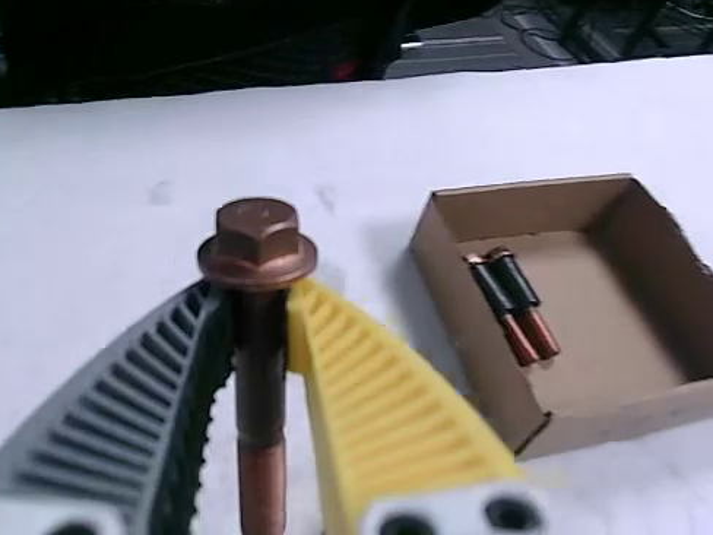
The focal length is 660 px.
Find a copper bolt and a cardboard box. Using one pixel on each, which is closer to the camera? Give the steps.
Copper bolt: at (257, 338), depth: about 11.5 cm
Cardboard box: at (474, 360), depth: about 35.9 cm
Depths: 11.5 < 35.9
Closer to the camera: copper bolt
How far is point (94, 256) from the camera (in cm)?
38.7
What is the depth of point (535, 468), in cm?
33.6
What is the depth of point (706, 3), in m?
2.292
